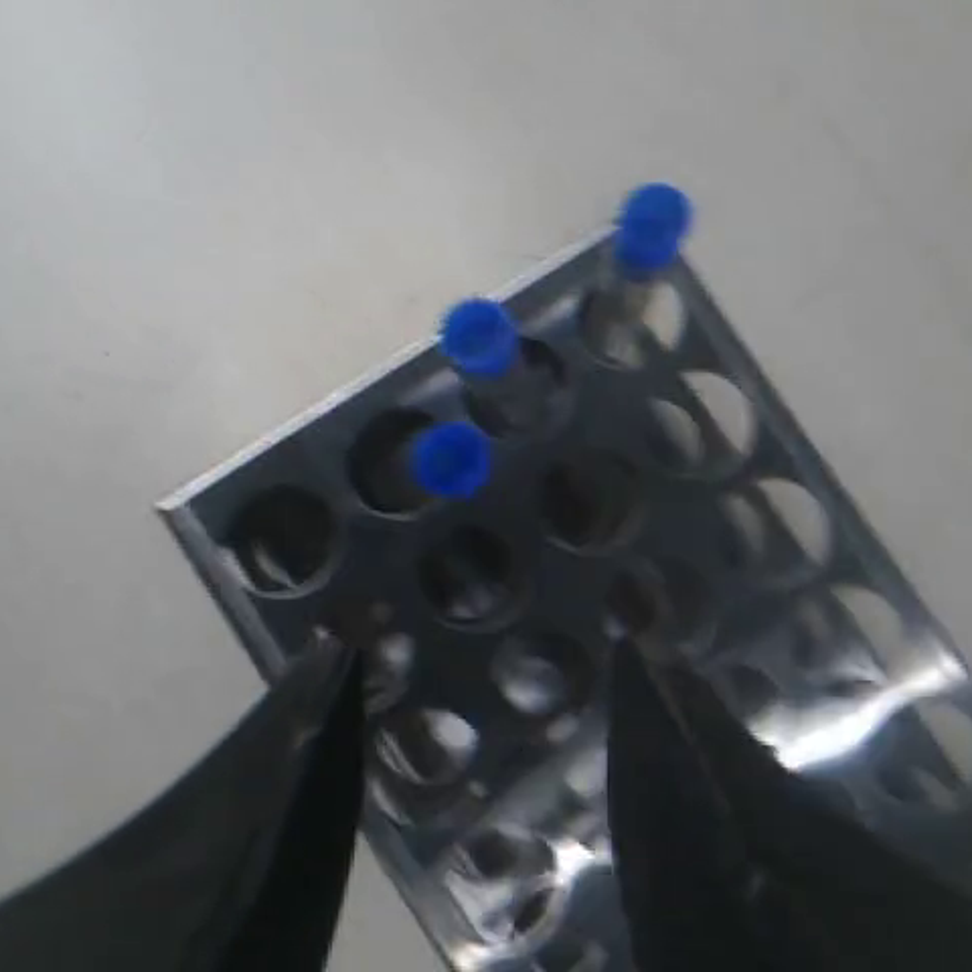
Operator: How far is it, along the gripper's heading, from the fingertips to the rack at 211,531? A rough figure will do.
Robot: ~0.06 metres
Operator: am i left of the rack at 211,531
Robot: no
